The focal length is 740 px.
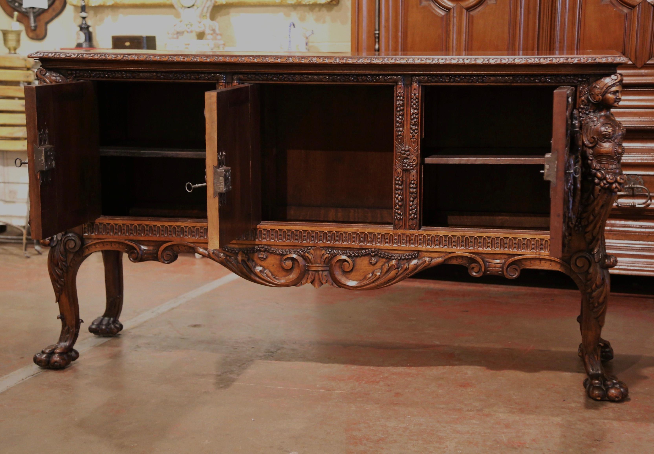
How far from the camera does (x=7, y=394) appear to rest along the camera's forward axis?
270 cm

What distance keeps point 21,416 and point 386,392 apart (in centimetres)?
128

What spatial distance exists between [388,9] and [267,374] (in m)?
2.34

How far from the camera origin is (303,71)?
102 inches

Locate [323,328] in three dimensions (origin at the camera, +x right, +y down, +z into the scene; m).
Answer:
(-0.02, 0.48, 3.47)

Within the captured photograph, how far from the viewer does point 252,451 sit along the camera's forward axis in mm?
2248

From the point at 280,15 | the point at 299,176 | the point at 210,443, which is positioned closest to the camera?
the point at 210,443

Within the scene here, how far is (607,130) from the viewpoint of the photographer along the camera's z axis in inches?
93.8

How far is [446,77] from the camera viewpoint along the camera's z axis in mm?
2533

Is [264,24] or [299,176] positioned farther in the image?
[264,24]

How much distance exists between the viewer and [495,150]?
116 inches

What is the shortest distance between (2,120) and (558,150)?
3985 mm

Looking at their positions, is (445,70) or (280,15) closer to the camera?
(445,70)

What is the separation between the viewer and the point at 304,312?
12.2ft

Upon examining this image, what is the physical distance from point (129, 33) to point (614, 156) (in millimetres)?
3920

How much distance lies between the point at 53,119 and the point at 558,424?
6.65ft

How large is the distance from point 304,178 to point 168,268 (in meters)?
1.89

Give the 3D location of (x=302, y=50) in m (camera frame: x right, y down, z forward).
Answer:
(-0.16, -1.14, 4.75)

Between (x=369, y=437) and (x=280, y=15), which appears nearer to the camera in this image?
(x=369, y=437)

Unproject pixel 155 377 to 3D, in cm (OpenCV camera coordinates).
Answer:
(-66, 58, 285)

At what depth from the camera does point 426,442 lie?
231 centimetres

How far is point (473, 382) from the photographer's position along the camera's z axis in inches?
110

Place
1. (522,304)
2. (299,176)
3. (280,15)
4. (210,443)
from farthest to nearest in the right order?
(280,15) > (522,304) > (299,176) > (210,443)
